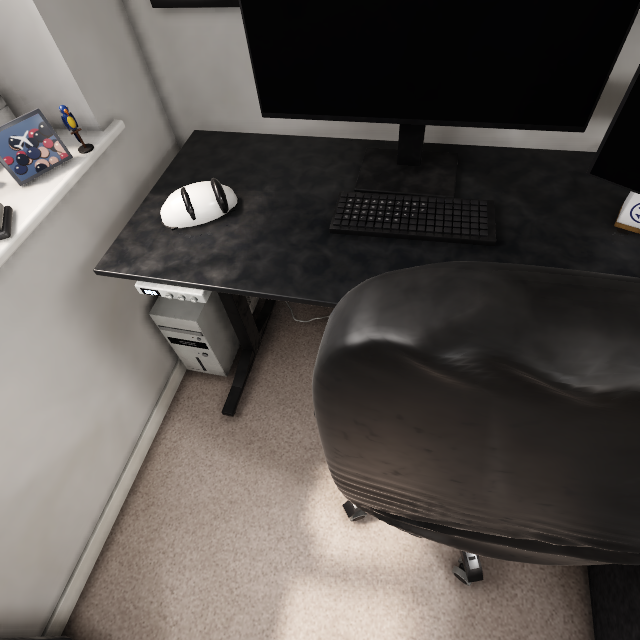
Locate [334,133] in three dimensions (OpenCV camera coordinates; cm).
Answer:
(4.3, -54.7, 123.8)

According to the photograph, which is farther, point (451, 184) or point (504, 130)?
point (504, 130)

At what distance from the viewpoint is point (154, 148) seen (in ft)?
4.231

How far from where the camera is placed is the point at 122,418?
132.6cm

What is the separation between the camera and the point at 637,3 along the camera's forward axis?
2.237 feet

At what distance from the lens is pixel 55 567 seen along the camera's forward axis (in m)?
1.137

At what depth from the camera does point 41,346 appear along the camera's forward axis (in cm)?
99.2

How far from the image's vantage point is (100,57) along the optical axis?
103.9cm

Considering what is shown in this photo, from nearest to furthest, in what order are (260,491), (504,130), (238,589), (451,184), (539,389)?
(539,389) < (451,184) < (504,130) < (238,589) < (260,491)

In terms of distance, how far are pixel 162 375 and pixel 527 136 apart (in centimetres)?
136.5

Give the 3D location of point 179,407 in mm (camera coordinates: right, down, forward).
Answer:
(-519, 323, 1559)

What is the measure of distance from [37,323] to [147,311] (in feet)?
1.351

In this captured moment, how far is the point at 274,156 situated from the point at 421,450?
3.098 ft

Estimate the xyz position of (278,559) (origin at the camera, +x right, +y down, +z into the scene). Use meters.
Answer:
(-0.122, 0.704, 1.242)

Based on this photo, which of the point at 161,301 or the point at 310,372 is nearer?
the point at 161,301

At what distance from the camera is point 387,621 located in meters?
1.134

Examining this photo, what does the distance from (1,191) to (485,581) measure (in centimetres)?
157.0

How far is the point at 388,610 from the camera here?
45.19 inches

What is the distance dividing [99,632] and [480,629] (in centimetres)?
103.8

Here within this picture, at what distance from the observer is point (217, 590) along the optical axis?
120.9 centimetres

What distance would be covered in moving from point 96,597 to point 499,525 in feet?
3.908

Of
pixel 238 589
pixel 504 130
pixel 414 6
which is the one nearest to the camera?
pixel 414 6

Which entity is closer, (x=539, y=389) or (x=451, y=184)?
(x=539, y=389)
